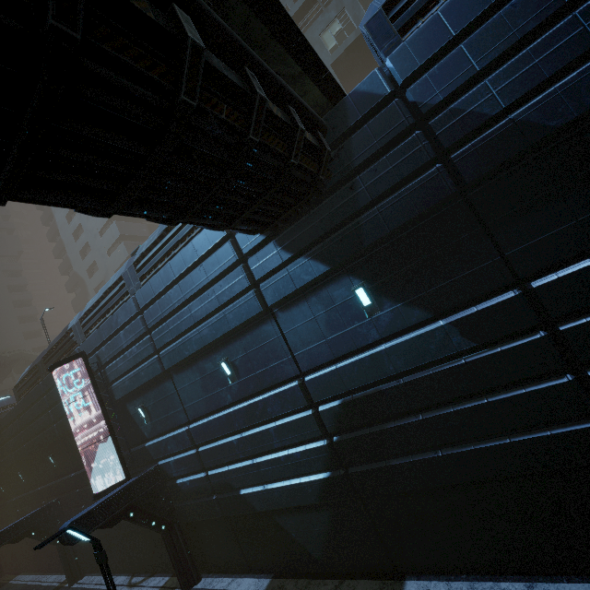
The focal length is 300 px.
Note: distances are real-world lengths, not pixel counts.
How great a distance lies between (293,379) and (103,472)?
1349 cm

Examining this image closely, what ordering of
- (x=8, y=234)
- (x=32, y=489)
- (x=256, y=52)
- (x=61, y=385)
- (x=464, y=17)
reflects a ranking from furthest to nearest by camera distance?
1. (x=8, y=234)
2. (x=32, y=489)
3. (x=61, y=385)
4. (x=464, y=17)
5. (x=256, y=52)

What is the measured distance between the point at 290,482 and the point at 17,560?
3271cm

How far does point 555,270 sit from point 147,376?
1412cm

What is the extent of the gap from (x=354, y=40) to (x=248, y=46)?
849 inches

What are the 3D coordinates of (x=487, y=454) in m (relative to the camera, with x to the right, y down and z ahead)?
(4.32, 3.59, 6.63)

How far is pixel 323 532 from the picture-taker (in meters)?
9.30

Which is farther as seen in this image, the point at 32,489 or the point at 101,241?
the point at 101,241

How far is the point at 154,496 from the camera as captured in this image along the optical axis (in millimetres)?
12312

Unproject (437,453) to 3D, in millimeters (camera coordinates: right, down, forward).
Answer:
(3472, 3854, 7191)

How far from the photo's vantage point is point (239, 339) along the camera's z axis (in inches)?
402

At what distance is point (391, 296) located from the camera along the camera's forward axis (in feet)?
24.7

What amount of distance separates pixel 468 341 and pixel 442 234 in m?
2.49

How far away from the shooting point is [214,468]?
37.8ft

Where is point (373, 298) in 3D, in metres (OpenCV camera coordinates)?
(2.07, 0.08, 7.75)

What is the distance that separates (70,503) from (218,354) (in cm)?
1693

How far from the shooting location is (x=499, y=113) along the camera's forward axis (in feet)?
19.5

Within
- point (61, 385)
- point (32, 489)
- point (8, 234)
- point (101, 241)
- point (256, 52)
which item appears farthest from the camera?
point (8, 234)

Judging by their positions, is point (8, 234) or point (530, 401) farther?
point (8, 234)

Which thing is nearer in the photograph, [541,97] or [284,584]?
[541,97]

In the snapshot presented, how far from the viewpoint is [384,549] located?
328 inches

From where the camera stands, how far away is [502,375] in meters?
6.33

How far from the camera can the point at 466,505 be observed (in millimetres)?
7152
